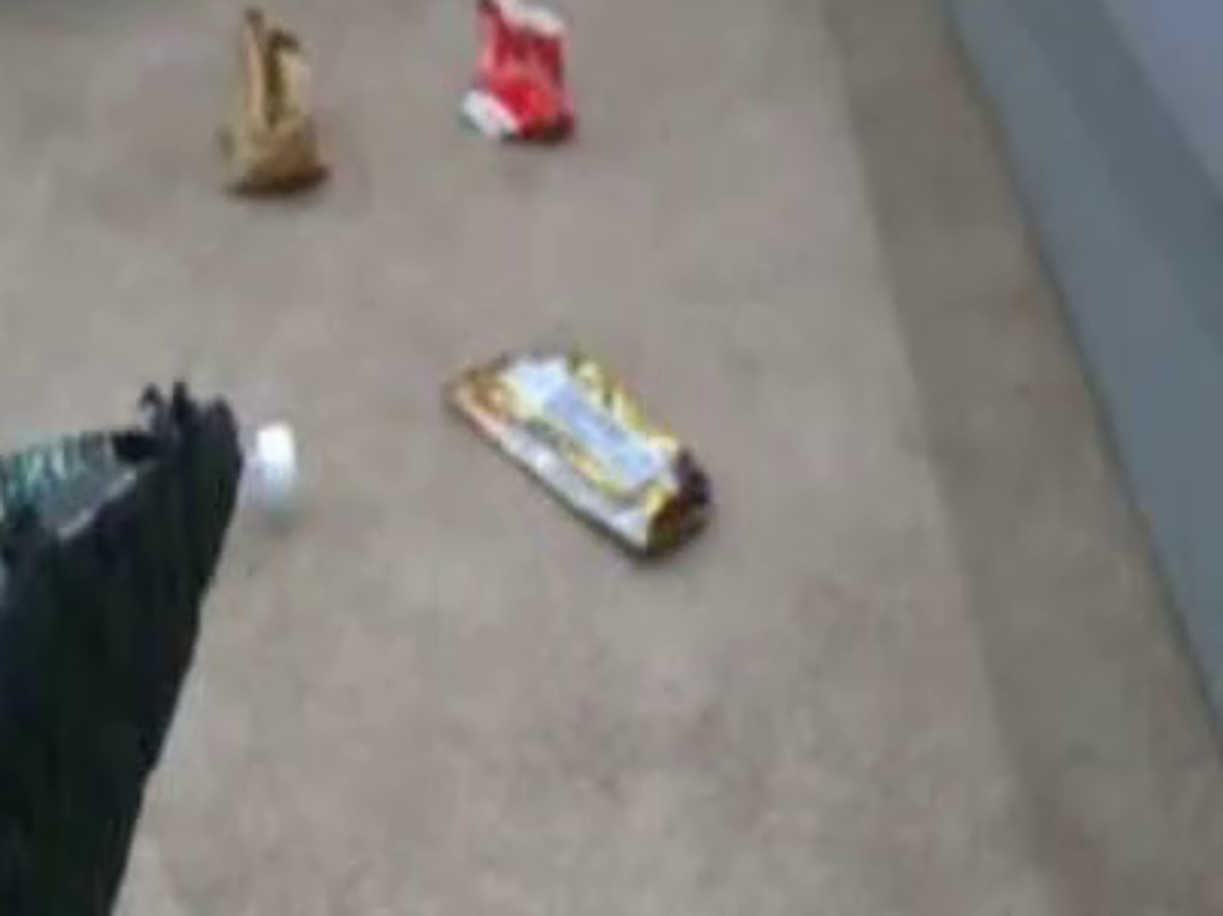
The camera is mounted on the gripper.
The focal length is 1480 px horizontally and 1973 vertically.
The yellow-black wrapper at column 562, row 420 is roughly 71 millimetres across.
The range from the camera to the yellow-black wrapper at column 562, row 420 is 861 millimetres.
